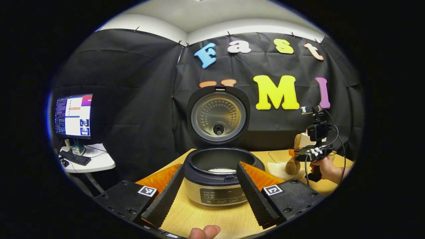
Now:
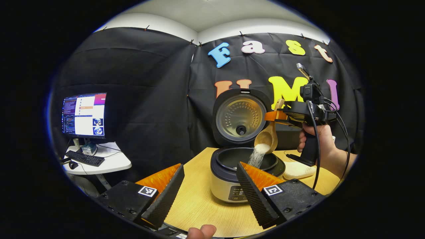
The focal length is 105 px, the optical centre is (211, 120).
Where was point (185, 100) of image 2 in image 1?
[169, 101]
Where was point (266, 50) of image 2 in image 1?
[253, 50]
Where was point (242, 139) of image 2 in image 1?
[221, 140]
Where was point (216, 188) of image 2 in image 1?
[190, 191]
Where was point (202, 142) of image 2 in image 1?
[187, 144]
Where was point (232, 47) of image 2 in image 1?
[219, 48]
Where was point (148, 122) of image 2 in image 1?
[133, 123]
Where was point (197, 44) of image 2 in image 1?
[184, 45]
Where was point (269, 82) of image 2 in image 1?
[254, 81]
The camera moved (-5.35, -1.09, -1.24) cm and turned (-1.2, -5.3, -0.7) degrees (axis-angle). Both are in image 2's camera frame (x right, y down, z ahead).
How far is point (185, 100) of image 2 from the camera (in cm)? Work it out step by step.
Match in image 1: (169, 101)
Lens distortion: too large to triangulate
Depth by eye ≈ 97.7 cm
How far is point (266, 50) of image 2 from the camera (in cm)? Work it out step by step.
Match in image 1: (253, 50)
Lens distortion: too large to triangulate
Depth by eye ≈ 63.7 cm
